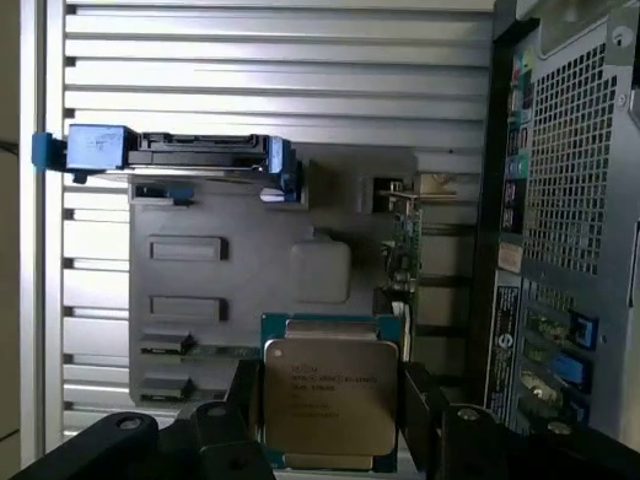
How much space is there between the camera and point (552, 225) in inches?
10.72

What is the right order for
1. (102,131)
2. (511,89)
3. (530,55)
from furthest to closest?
1. (511,89)
2. (530,55)
3. (102,131)

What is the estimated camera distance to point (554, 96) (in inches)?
10.91

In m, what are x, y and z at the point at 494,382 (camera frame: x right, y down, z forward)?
(0.125, 0.102, 0.353)

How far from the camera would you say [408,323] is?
11.51 inches

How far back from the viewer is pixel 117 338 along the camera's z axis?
14.65 inches

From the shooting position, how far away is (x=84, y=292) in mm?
370

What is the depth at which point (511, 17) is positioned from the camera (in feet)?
1.01

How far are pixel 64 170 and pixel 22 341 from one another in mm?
220

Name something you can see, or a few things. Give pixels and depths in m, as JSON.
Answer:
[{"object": "grey fixture plate", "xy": [269, 269], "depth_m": 0.362}]

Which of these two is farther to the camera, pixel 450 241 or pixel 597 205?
pixel 450 241

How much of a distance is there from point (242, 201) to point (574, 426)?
0.29 metres

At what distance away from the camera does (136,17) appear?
13.95 inches

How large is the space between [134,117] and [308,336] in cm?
29.0

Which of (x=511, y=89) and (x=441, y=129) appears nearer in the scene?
(x=511, y=89)

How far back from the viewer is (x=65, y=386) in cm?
37.7

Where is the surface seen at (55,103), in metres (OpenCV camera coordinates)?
(-0.203, -0.105, 0.358)

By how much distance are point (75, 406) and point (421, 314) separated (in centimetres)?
28.8
